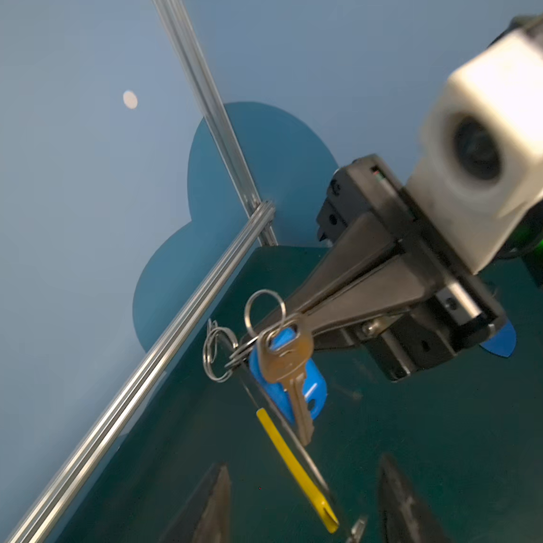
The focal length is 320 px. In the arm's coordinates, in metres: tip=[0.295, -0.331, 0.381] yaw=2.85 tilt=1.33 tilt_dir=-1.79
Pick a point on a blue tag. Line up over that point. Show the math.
Blue tag: pixel (315, 385)
Where the gripper would land: below the image
Error right in the image ≈ 0.004 m
Error up in the image ≈ 0.035 m
Image right, in the arm's axes = (cos(yaw), sin(yaw)) = (cos(2.85), sin(2.85)) = (-0.958, 0.287)
Image up, in the arm's axes = (-sin(yaw), cos(yaw)) = (-0.287, -0.958)
Move = error right * image right + error up * image up = 0.004 * (-0.958, 0.287) + 0.035 * (-0.287, -0.958) = (-0.014, -0.032) m
Target = tip + move = (0.295, -0.331) + (-0.014, -0.032) = (0.281, -0.363) m
Distance to move = sqrt((-0.014)^2 + (-0.032)^2) = 0.035 m
Lined up before the move (within 0.02 m)? 0.035 >= 0.02, so no
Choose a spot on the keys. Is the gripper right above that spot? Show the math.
Keys: pixel (287, 368)
Where the gripper would land: below the image
Error right in the image ≈ -0.001 m
Error up in the image ≈ 0.031 m
Image right, in the arm's axes = (cos(yaw), sin(yaw)) = (cos(2.85), sin(2.85)) = (-0.958, 0.287)
Image up, in the arm's axes = (-sin(yaw), cos(yaw)) = (-0.287, -0.958)
Move = error right * image right + error up * image up = -0.001 * (-0.958, 0.287) + 0.031 * (-0.287, -0.958) = (-0.008, -0.030) m
Target = tip + move = (0.295, -0.331) + (-0.008, -0.030) = (0.287, -0.361) m
Distance to move = sqrt((-0.008)^2 + (-0.030)^2) = 0.031 m
Lined up (within 0.02 m)? 0.031 >= 0.02, so no
